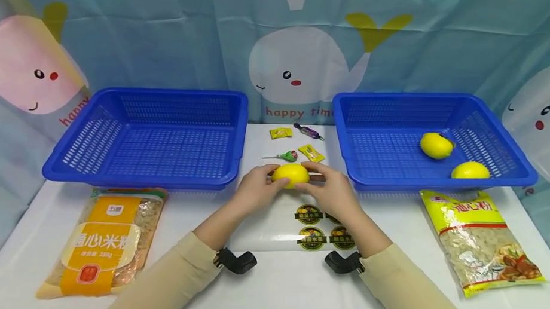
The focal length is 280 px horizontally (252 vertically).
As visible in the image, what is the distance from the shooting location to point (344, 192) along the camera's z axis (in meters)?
0.48

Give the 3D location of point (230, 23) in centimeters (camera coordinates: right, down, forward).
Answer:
(-8.0, -26.2, 48.4)

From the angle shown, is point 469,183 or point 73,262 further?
point 469,183

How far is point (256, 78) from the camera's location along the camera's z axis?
0.60m

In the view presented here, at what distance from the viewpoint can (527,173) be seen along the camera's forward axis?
0.52 metres

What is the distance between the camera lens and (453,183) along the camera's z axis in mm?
574

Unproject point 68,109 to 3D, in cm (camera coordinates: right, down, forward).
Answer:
(-48.6, -11.9, 65.1)

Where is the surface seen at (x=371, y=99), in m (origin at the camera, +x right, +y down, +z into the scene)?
(0.230, -0.145, 0.653)

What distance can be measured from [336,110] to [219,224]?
359 millimetres

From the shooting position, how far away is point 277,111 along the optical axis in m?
0.68

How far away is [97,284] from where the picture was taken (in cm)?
45.3

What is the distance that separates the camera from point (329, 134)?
0.69 metres

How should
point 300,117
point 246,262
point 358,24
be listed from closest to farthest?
1. point 246,262
2. point 358,24
3. point 300,117

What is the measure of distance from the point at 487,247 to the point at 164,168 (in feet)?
2.10

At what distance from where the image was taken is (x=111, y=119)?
65.1 cm

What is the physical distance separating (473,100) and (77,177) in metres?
0.88

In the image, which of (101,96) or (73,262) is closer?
(73,262)

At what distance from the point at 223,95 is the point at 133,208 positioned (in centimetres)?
31.3

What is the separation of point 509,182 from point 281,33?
0.55 metres

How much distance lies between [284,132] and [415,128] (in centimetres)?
34.1

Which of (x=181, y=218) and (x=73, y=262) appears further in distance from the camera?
(x=181, y=218)

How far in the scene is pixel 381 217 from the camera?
60.0 centimetres

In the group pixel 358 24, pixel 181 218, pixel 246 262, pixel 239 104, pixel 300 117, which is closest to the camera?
pixel 246 262
